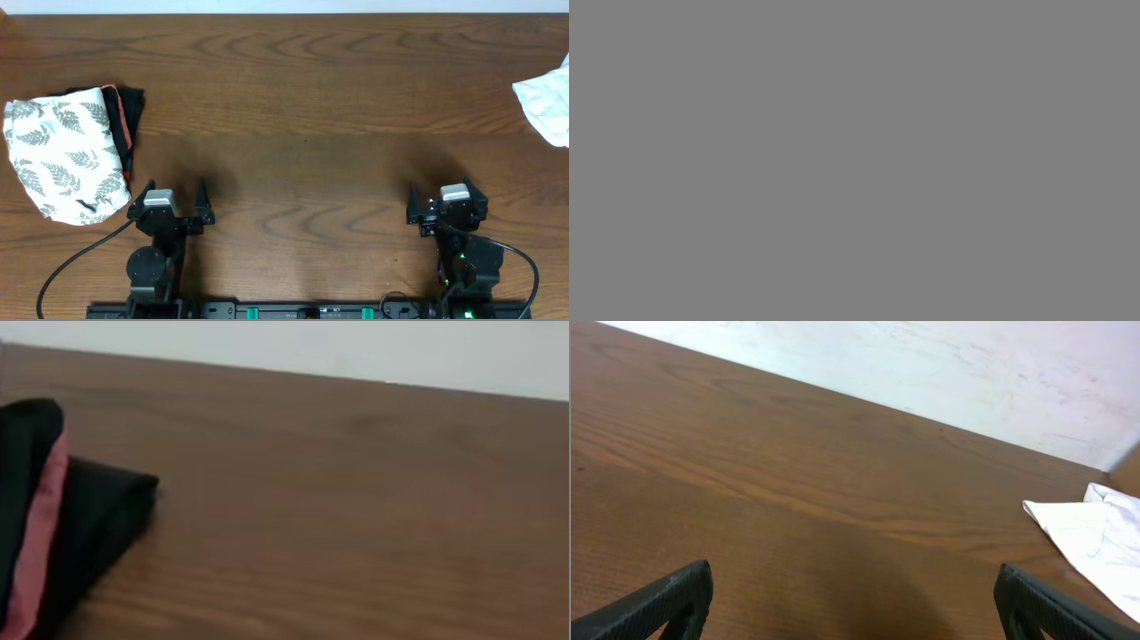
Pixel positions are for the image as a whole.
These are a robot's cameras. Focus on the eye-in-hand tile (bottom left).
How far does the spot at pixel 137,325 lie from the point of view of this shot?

I'd say 64.1 centimetres.

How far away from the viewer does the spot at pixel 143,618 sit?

That's 34.3 centimetres.

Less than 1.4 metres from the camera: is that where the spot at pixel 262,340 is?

Yes

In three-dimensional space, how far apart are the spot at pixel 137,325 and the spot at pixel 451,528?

They're about 39.5 centimetres apart.

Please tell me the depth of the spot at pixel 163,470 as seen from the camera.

Somewhere near 47.1 centimetres.

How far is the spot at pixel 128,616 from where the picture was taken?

Depth: 34.4 centimetres.

